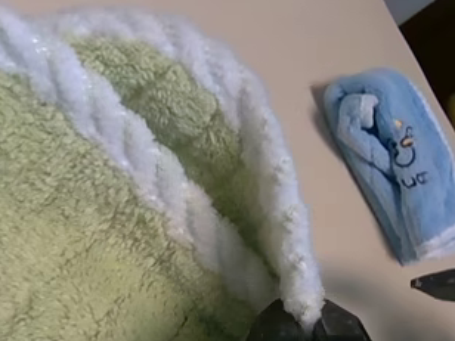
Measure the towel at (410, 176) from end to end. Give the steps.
Physical size ≈ 14.7 cm
Edge pixels: (357, 75), (451, 252)
Apparent size = √((451 - 357)² + (252 - 75)²) = 200 px
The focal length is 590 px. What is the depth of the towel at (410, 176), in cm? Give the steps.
Depth = focal length × physical size / apparent size = 590 × 14.7 / 200 = 43.4 cm
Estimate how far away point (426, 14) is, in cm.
140.3
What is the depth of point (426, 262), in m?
0.463
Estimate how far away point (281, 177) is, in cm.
17.1
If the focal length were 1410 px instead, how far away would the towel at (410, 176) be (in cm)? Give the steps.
Depth = focal length × physical size / apparent size = 1410 × 14.7 / 200 = 103.6 cm
